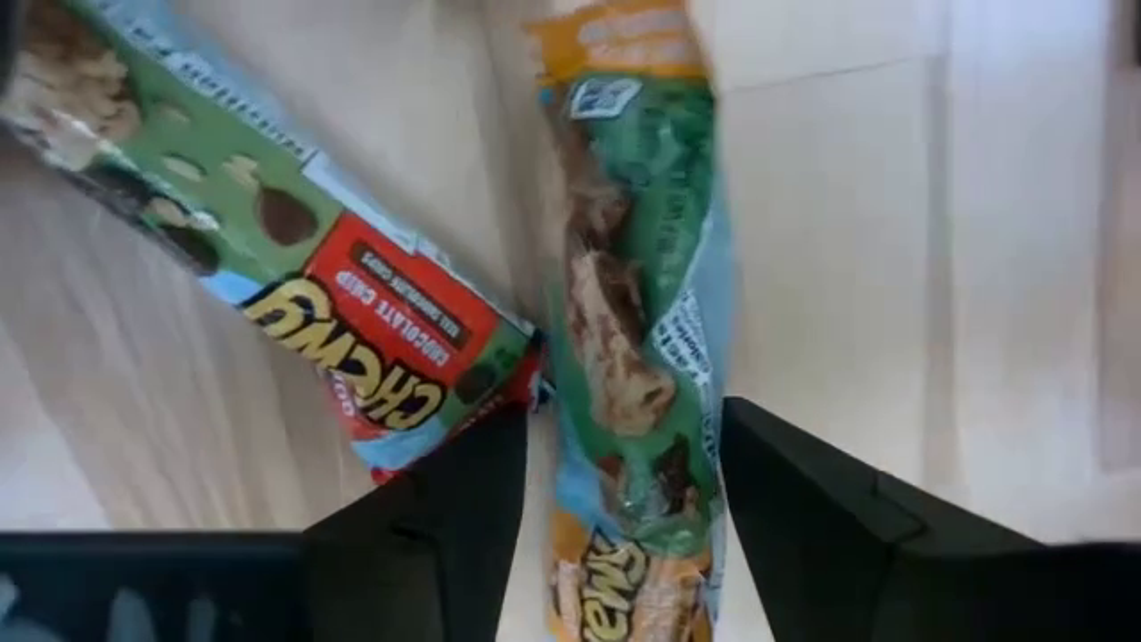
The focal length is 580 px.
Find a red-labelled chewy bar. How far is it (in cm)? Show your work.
Location: (339, 293)
Edge pixels: (205, 287), (323, 154)
Size in pixels = sqrt((323 - 205)^2 + (287 - 154)^2) = 178 px
True size: about 2.7 cm
Distance = focal length * true size / size in pixels = 580 * 2.7 / 178 = 8.8 cm
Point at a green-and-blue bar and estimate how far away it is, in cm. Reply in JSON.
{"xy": [635, 357], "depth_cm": 8.9}
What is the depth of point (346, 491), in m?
0.11
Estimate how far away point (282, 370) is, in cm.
10.6
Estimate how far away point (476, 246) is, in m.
0.10
